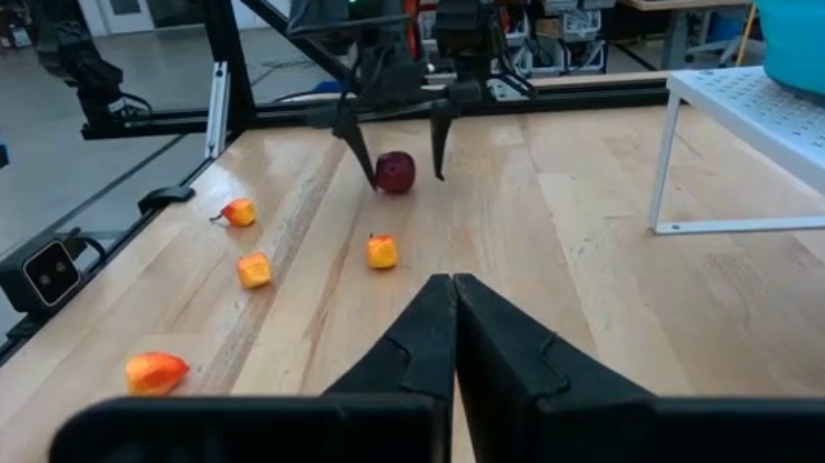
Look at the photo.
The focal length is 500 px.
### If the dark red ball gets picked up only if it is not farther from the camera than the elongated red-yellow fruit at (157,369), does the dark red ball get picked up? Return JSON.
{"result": "no"}

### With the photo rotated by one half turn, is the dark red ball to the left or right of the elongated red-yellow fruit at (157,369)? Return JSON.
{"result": "left"}

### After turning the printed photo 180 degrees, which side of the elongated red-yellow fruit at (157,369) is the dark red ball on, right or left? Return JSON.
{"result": "left"}

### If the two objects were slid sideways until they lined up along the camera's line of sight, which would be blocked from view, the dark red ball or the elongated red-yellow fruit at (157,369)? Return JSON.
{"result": "the dark red ball"}

